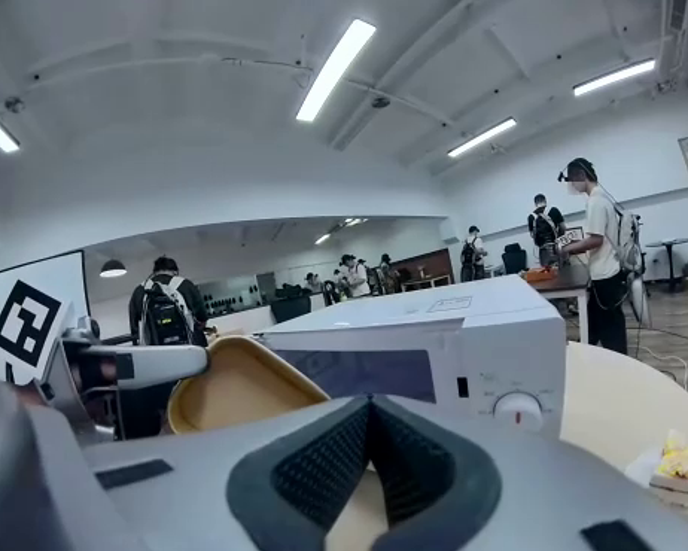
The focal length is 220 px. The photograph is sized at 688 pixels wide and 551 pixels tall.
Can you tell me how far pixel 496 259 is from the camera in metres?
4.00

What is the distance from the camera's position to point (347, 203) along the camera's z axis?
3471 millimetres

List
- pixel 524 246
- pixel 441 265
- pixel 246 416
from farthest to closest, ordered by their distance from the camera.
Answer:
1. pixel 441 265
2. pixel 524 246
3. pixel 246 416

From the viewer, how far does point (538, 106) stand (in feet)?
7.68

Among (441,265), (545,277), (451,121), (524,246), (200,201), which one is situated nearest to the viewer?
(545,277)

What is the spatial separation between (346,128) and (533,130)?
3296mm

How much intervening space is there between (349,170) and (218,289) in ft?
12.22

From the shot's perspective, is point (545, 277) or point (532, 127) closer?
point (545, 277)

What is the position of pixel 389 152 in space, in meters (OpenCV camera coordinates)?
(0.826, -2.373, 3.954)

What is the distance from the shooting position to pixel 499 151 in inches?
130.35

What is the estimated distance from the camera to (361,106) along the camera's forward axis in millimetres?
2615

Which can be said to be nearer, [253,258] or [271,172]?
[271,172]

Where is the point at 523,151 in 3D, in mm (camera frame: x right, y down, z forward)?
(3206, -2329, 3044)

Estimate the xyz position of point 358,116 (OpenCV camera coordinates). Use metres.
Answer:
(0.149, -2.258, 2.825)

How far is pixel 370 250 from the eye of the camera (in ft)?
19.27

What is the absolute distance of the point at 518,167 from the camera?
10.455 feet

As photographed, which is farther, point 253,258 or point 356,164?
point 253,258

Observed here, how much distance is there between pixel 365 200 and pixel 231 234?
3.32m

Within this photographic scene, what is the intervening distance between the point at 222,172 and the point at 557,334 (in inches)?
133.31

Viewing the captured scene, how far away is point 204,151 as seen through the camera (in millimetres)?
2565

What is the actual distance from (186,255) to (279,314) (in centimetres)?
346.9

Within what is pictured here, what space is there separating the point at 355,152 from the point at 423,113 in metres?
1.30

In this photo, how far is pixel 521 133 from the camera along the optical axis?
288.3 centimetres
